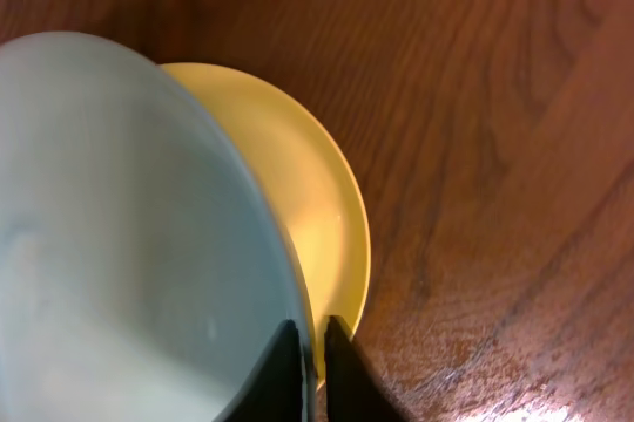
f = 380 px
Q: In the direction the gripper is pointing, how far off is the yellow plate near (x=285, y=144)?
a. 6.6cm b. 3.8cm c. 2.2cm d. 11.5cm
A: d. 11.5cm
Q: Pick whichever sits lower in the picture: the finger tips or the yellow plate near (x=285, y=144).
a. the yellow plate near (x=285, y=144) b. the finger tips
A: b. the finger tips
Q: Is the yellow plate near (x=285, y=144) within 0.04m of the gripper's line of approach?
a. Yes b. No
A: a. Yes
